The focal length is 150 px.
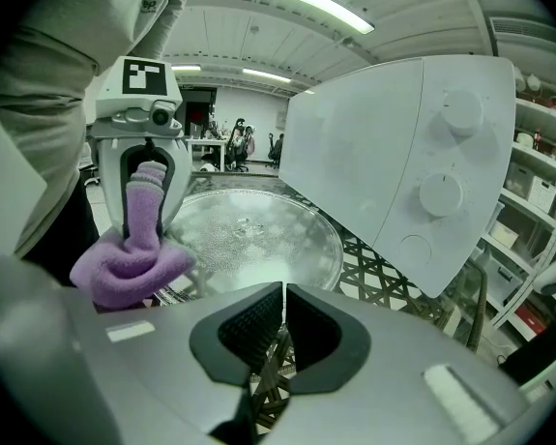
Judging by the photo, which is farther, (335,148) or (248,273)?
(335,148)

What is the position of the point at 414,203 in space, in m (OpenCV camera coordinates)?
(0.133, -0.017, 0.109)

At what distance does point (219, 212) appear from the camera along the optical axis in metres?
0.23

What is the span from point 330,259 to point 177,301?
17.0 cm

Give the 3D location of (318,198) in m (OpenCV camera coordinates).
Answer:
(0.078, -0.045, 0.270)

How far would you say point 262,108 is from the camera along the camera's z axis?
4152 millimetres

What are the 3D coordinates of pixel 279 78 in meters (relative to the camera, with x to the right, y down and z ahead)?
(-0.001, -3.672, 2.767)

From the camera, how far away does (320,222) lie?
241 mm

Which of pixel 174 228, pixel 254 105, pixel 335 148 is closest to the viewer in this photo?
pixel 174 228

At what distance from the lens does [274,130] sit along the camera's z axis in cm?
458.3

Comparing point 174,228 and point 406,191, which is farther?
point 174,228

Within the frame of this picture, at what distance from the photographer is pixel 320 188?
26.0cm

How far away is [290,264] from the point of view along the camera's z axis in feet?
0.56

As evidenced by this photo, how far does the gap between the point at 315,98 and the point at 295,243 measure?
11.42 inches

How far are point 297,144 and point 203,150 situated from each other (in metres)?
3.44

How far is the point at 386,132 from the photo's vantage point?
12.5 centimetres

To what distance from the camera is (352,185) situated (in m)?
0.19

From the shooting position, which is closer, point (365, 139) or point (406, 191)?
point (406, 191)

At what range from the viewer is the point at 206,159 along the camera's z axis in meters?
2.51

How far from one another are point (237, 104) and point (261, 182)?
5284mm

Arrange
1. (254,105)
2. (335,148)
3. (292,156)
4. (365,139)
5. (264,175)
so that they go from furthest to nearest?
(254,105) → (264,175) → (292,156) → (335,148) → (365,139)

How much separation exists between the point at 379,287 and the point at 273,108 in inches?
225.02

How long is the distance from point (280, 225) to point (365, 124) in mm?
195
